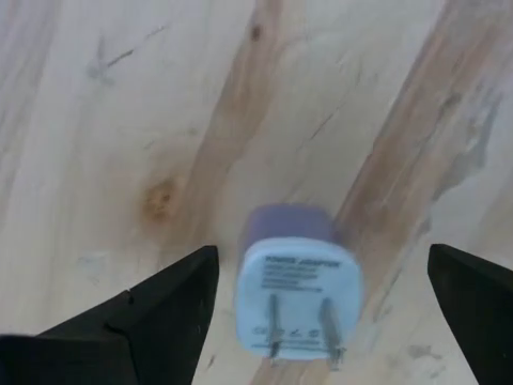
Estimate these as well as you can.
the charger fingertip range (cm) = 3.3
